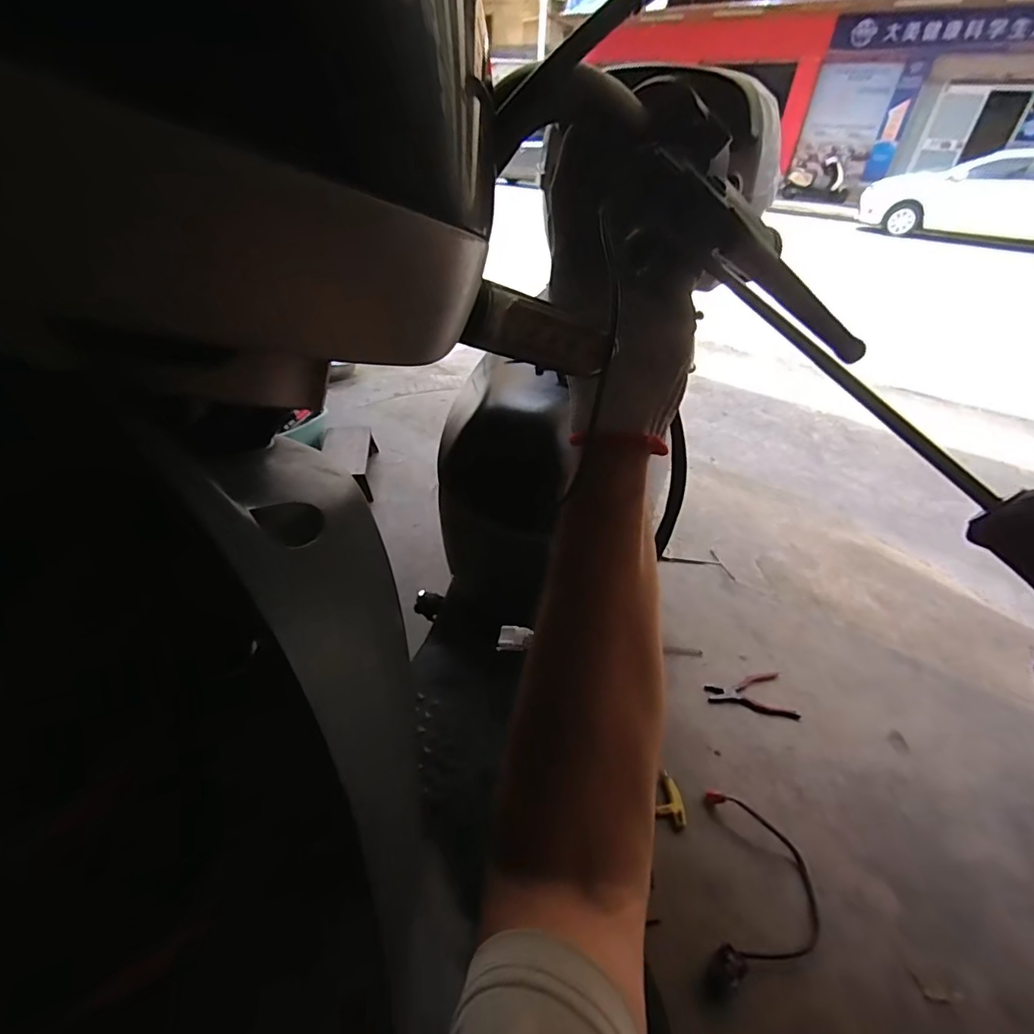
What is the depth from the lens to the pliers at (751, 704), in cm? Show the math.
Opposite edges: (706, 700), (801, 716)
True size parallel to the image plane ≈ 21.9 cm
Size in the image = √((801 − 706)² + (716 − 700)²) = 96 px
Focal length ≈ 500 px
Depth = focal length × true size / size in the image = 500 × 21.9 / 96 = 114.1 cm
